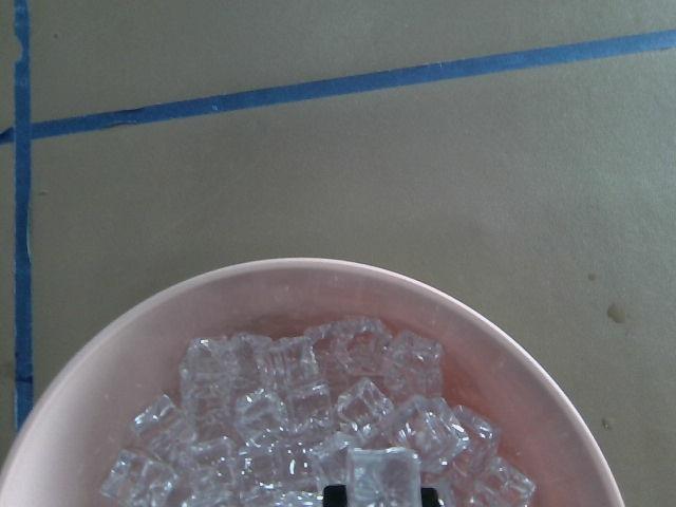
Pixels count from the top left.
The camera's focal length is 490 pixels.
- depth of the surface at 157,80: 28.4 cm.
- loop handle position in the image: No loop handle in this image.
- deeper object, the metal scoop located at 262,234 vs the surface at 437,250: Not in frame.
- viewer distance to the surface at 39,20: 29.5 cm.
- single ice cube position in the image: 383,473
